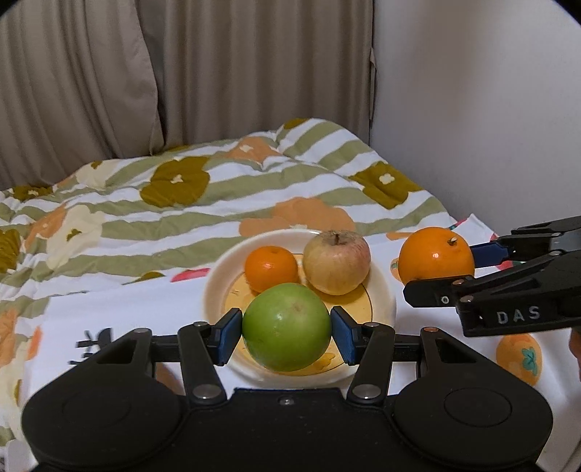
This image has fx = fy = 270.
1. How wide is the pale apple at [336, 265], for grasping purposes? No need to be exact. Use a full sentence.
A gripper closing on the pale apple at [336, 265] needs an opening of about 0.07 m.
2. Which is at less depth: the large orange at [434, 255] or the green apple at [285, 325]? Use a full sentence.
Between the large orange at [434, 255] and the green apple at [285, 325], the lens is nearest to the green apple.
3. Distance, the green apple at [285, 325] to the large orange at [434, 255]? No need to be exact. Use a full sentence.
A string stretched from the green apple at [285, 325] to the large orange at [434, 255] would measure 0.11 m.
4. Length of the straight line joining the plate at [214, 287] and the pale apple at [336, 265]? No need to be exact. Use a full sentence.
Taking depth into account, the plate at [214, 287] and the pale apple at [336, 265] are 0.13 m apart.
